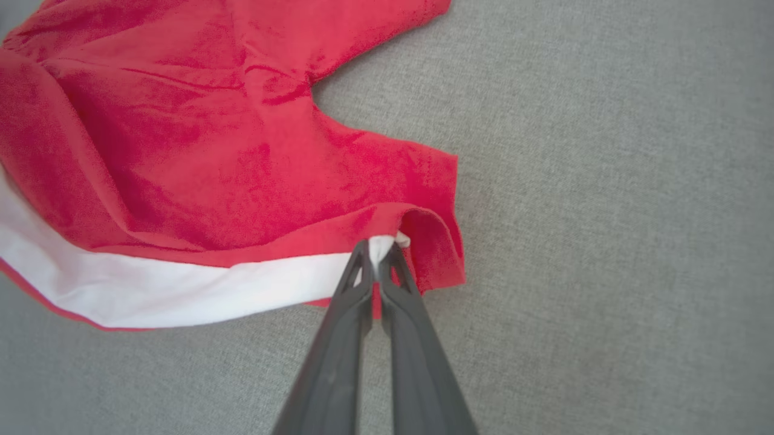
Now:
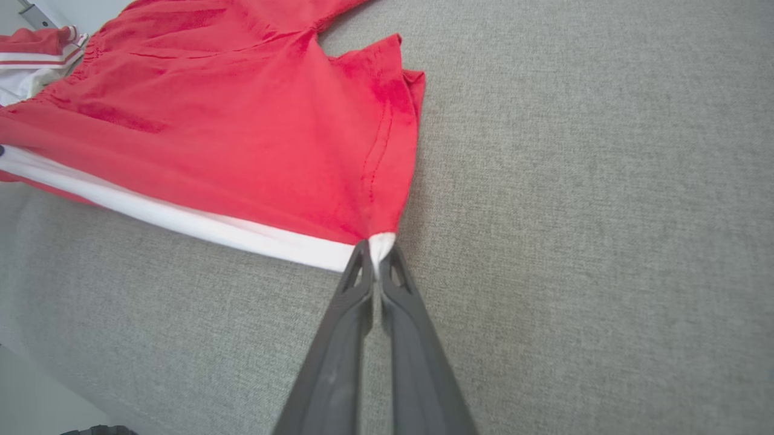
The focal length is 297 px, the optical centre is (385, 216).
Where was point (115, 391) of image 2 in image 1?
out of view
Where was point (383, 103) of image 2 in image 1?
hidden
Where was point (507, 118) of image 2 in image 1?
[480, 380]
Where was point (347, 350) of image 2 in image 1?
on the gripper
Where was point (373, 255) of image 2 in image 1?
on the gripper
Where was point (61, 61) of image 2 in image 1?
out of view
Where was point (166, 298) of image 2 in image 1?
out of view
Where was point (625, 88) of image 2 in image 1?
[619, 368]
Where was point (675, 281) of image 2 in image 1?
out of view
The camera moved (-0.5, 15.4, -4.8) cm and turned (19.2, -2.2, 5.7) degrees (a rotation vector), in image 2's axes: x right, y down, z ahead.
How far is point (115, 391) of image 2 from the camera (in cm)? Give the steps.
Match in image 1: out of view, so can't triangulate
Depth by eye ≈ 14.3 cm
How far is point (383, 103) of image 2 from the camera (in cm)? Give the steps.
Match in image 1: hidden, so can't triangulate
Depth by eye ≈ 16.4 cm
